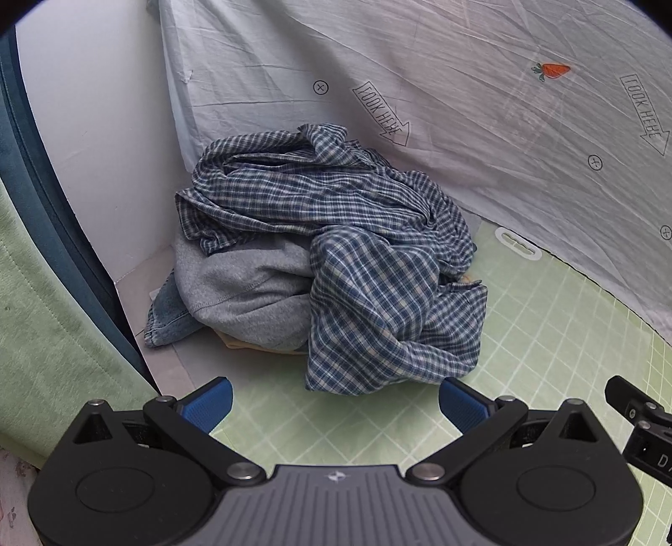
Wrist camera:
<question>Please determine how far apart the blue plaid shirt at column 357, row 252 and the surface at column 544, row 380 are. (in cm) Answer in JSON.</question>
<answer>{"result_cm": 28.4}</answer>
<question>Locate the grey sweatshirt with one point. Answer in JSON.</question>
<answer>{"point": [244, 294]}</answer>
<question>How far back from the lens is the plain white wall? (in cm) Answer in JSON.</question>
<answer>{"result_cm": 30.7}</answer>
